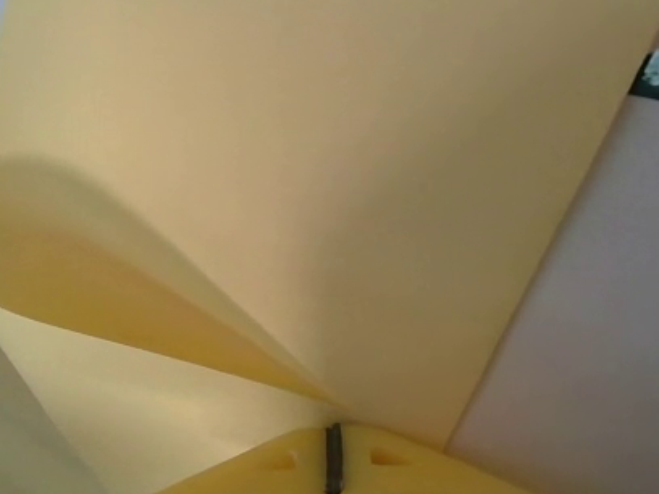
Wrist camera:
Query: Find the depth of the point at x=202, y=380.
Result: About 10.8cm.
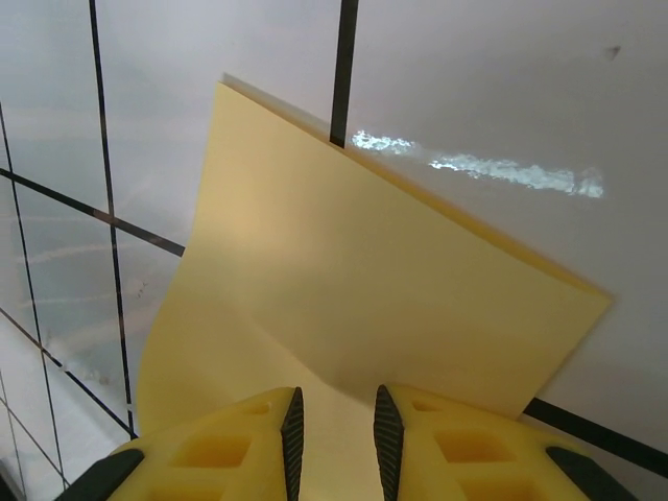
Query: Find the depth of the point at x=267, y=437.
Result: About 6.9cm.
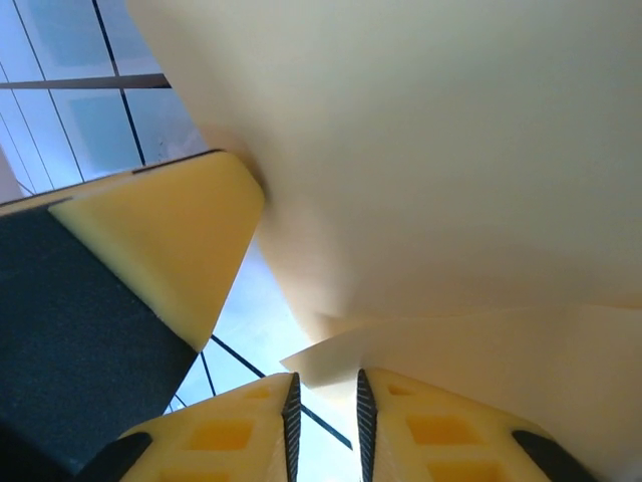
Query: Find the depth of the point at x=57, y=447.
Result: About 6.9cm.
